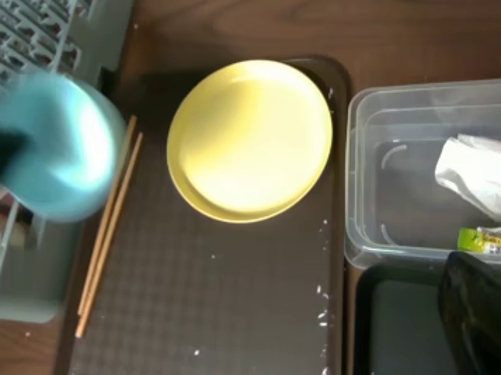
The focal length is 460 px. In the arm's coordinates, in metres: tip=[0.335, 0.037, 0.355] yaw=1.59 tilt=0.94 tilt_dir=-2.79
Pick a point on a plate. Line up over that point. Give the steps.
Plate: at (249, 141)
Where the gripper would land: (377, 327)
Gap right in the image ≈ -0.109 m
Gap up in the image ≈ 0.190 m
Image right, in the arm's axes = (cos(yaw), sin(yaw)) = (cos(1.59), sin(1.59)) = (-0.019, 1.000)
Image up, in the arm's axes = (-sin(yaw), cos(yaw)) = (-1.000, -0.019)
Move = gap right · image right + gap up · image up = -0.109 · (-0.019, 1.000) + 0.190 · (-1.000, -0.019) = (-0.188, -0.113) m
New position = tip + move = (0.335, 0.037) + (-0.188, -0.113) = (0.147, -0.076) m
Length of the move = √((-0.188)² + (-0.113)²) = 0.219 m
Already lined up (within 0.02 m)? 0.219 ≥ 0.02, so no
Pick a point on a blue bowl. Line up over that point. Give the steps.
Blue bowl: at (52, 108)
Where the gripper would land: (377, 327)
Gap right in the image ≈ -0.240 m
Gap up in the image ≈ 0.178 m
Image right, in the arm's axes = (cos(yaw), sin(yaw)) = (cos(1.59), sin(1.59)) = (-0.019, 1.000)
Image up, in the arm's axes = (-sin(yaw), cos(yaw)) = (-1.000, -0.019)
Move = gap right · image right + gap up · image up = -0.240 · (-0.019, 1.000) + 0.178 · (-1.000, -0.019) = (-0.173, -0.243) m
New position = tip + move = (0.335, 0.037) + (-0.173, -0.243) = (0.162, -0.206) m
Length of the move = √((-0.173)² + (-0.243)²) = 0.298 m
Already lined up (within 0.02 m)? 0.298 ≥ 0.02, so no
